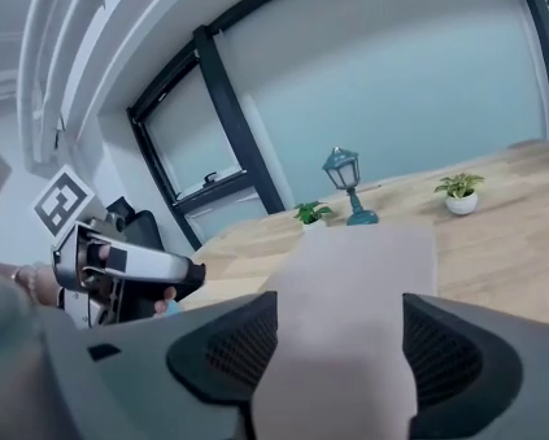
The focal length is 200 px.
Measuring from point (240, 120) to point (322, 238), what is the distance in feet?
2.927

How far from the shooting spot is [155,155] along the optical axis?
145.3cm

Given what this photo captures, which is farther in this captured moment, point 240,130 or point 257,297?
point 240,130

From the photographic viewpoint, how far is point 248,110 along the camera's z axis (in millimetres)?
997

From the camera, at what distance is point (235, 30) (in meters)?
0.809

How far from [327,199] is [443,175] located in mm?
390

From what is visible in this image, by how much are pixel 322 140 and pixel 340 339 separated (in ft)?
3.025

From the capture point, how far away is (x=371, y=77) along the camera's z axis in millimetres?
653

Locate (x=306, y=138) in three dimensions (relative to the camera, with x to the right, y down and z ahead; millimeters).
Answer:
(153, -420, 941)

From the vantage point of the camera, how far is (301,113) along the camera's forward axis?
889mm

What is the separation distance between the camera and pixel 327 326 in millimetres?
186

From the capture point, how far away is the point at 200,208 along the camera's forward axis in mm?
1520

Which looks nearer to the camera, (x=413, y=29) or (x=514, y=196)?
(x=514, y=196)

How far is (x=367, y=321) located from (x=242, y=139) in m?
1.010

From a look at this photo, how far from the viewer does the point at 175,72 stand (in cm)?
99.9

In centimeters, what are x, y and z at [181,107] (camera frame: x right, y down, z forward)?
(-64.9, -70.6, 116.8)

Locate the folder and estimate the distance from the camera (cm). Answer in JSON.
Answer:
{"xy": [351, 314], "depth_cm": 18.2}

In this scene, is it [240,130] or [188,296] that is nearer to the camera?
[188,296]
